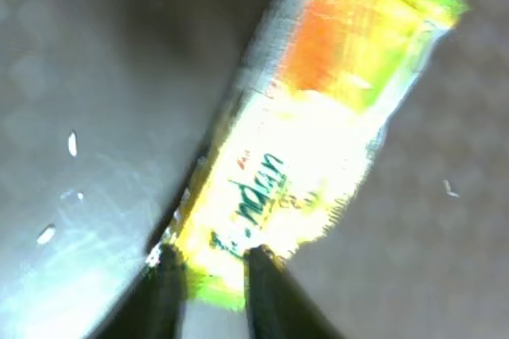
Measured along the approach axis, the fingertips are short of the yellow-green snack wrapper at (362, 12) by 5 cm.
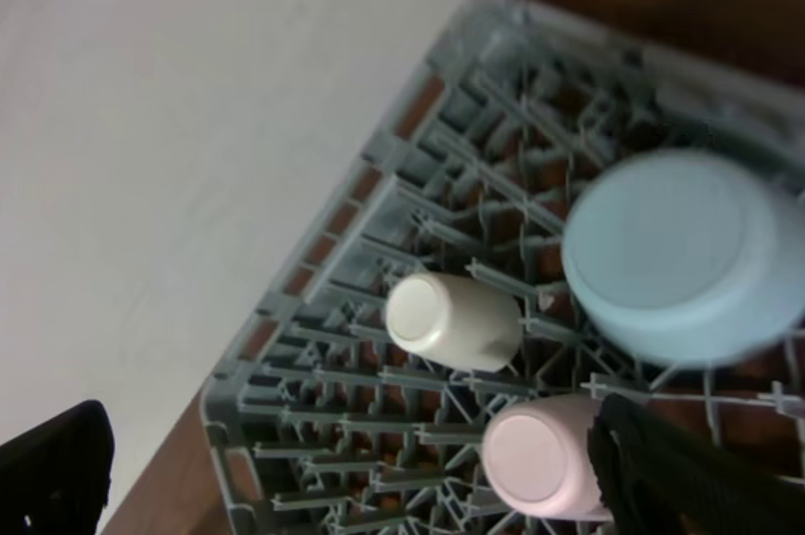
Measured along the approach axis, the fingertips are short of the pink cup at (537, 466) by 11 cm.
